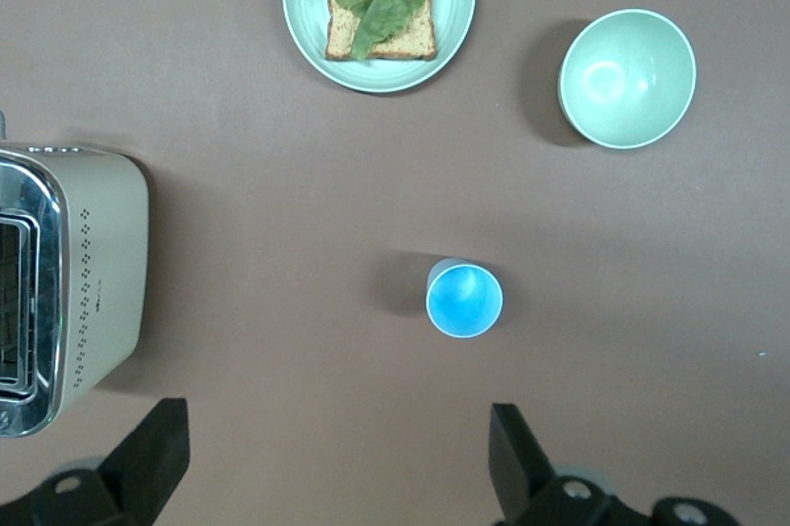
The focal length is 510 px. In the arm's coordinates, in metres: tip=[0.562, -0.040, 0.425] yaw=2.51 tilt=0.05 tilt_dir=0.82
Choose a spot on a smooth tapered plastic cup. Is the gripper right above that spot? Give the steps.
Smooth tapered plastic cup: pixel (463, 292)
Spot straight below the gripper: (365, 241)
Error right in the image: about 0.111 m
Error up in the image: about -0.058 m
Image right, in the arm's axes = (cos(yaw), sin(yaw)) = (cos(2.51), sin(2.51)) = (-0.807, 0.590)
Image up, in the arm's axes = (-sin(yaw), cos(yaw)) = (-0.590, -0.807)
Move = error right * image right + error up * image up = 0.111 * (-0.807, 0.590) + (-0.058) * (-0.590, -0.807) = (-0.055, 0.112) m
New position = tip + move = (0.562, -0.040) + (-0.055, 0.112) = (0.507, 0.072) m
Length of the move = sqrt((-0.055)^2 + 0.112^2) = 0.125 m
Lined up (within 0.02 m)? 0.125 >= 0.02, so no
